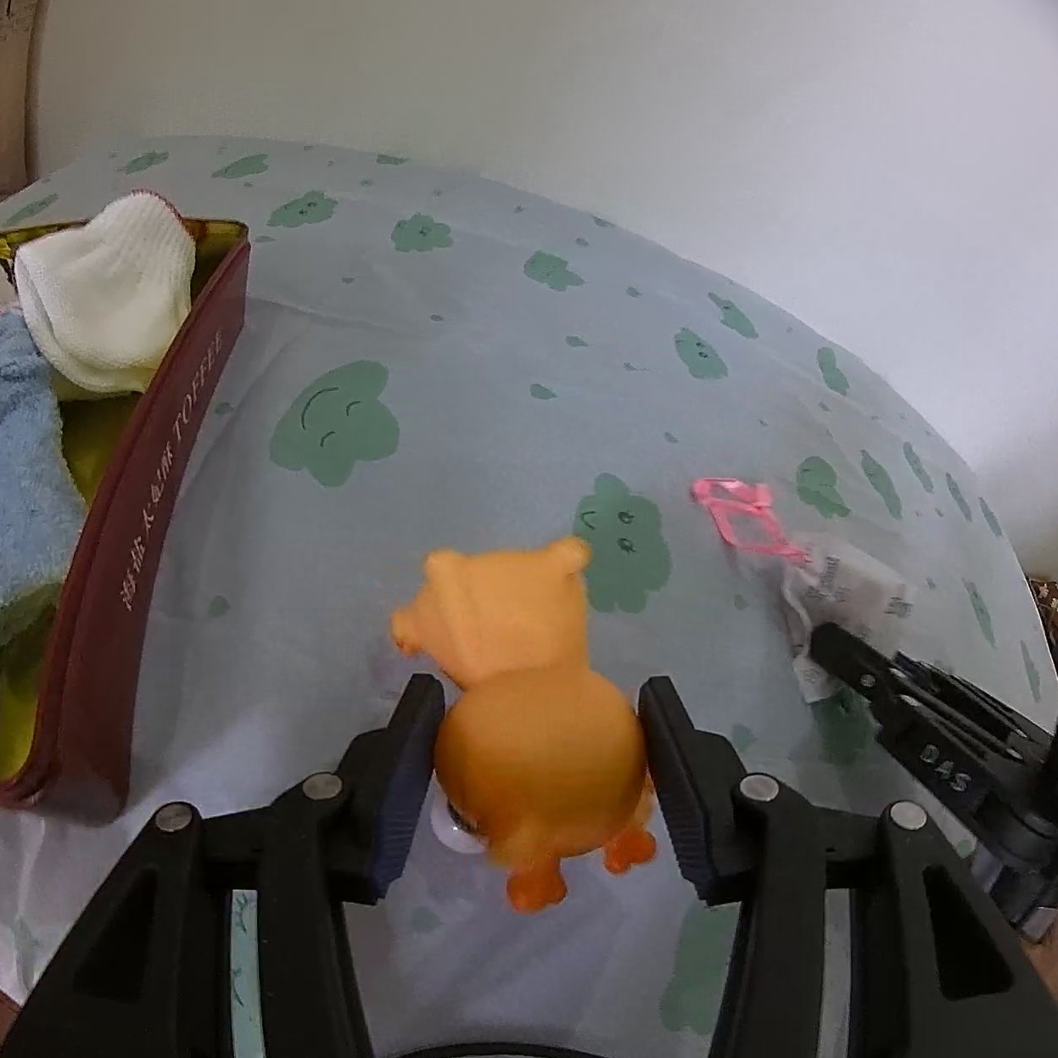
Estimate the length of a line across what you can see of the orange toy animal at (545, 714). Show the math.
Physical size ~ 4.0 cm
Edge pixels: (435, 747), (621, 692)
Size in the image = sqrt((621 - 435)**2 + (747 - 692)**2) = 194 px
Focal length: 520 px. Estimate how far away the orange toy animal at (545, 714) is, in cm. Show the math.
Depth = focal length * physical size / size in the image = 520 * 4.0 / 194 = 10.7 cm
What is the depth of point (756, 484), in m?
0.269
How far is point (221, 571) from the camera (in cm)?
14.3
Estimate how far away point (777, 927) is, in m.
0.046
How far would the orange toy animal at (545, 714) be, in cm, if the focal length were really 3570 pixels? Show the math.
Depth = focal length * physical size / size in the image = 3570 * 4.0 / 194 = 73.6 cm
